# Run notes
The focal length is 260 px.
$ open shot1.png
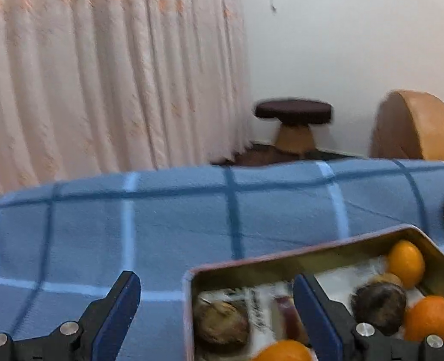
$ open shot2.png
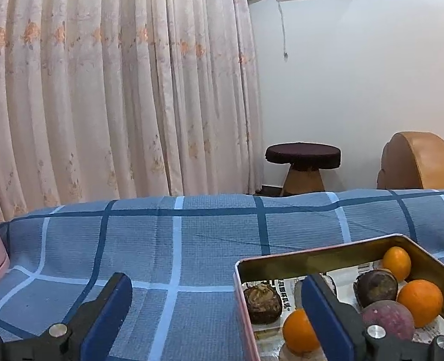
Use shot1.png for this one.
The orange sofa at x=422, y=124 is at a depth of 88.4 centimetres.
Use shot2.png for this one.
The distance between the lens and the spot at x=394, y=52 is 176.1 centimetres.
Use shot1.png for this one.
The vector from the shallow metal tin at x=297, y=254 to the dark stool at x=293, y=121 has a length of 182.7 centimetres.
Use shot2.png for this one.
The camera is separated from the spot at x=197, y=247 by 30.4 centimetres.
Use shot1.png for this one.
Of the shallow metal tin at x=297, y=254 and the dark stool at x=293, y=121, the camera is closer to the shallow metal tin.
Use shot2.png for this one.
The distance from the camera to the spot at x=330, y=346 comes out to 7.3 centimetres.
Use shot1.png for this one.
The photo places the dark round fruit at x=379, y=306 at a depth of 13.6 centimetres.
